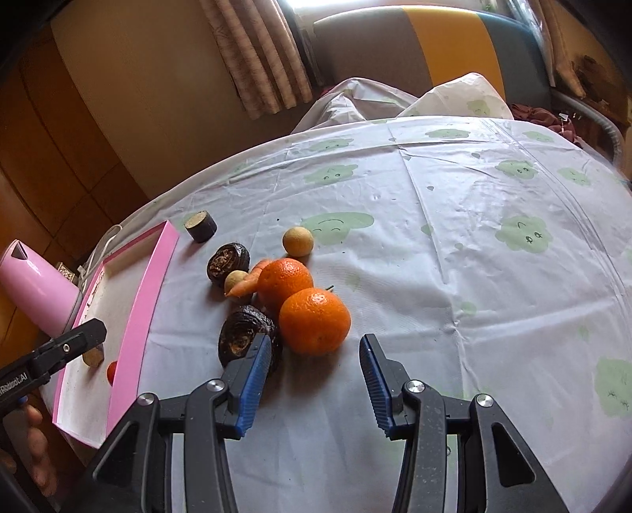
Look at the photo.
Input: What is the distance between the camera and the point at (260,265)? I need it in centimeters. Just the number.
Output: 18.8
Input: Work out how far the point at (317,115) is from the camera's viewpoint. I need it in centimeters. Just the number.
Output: 60.2
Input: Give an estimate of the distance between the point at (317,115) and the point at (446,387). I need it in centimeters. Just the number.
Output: 72.6
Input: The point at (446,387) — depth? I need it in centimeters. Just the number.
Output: 10.8
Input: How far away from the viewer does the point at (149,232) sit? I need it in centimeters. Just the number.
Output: 30.1
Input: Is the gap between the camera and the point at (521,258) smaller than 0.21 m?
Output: yes
